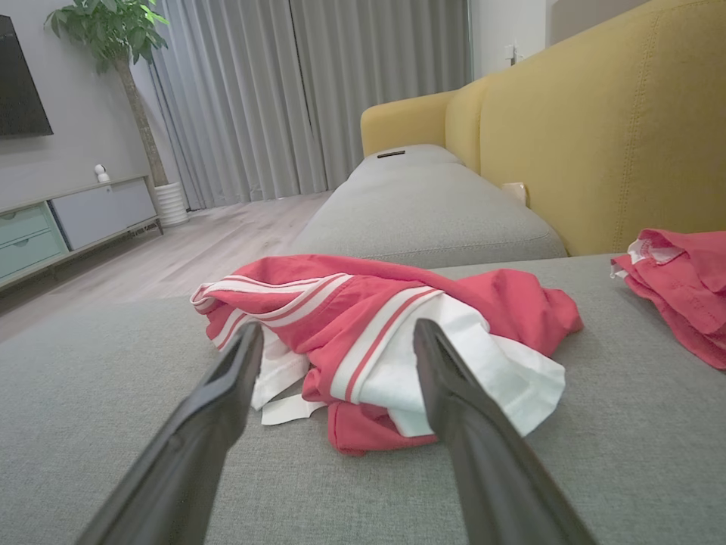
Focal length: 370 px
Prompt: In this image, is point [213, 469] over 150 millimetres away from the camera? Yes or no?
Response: No.

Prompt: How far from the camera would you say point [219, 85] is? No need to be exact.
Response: 3711 millimetres.

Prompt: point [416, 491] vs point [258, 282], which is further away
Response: Point [258, 282].

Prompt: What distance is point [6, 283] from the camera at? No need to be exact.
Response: 1754 millimetres.

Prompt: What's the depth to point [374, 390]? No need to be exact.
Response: 210 millimetres.

